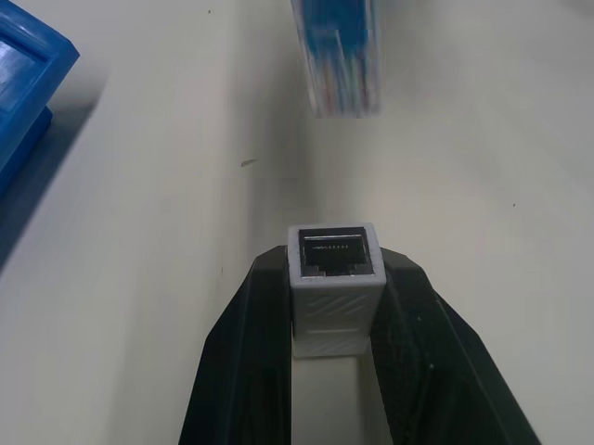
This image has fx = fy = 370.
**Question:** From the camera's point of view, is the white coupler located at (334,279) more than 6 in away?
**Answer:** No

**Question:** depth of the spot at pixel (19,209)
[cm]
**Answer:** 13.4 cm

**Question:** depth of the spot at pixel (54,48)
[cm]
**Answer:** 13.2 cm

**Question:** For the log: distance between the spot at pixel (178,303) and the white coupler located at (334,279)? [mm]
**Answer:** 54 mm

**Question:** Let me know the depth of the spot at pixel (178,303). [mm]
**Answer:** 106 mm

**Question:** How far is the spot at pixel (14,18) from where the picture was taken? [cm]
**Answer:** 12.5 cm

